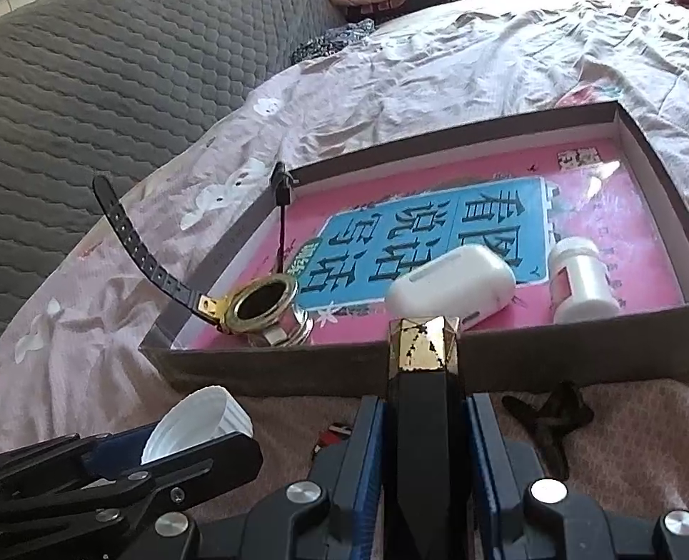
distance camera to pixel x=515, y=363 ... 14.9 centimetres
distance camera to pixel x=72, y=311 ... 42.7 centimetres
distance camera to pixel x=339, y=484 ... 8.3 centimetres
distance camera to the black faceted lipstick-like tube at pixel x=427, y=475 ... 9.5 centimetres
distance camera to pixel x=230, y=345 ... 26.9 centimetres
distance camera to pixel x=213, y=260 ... 32.7 centimetres
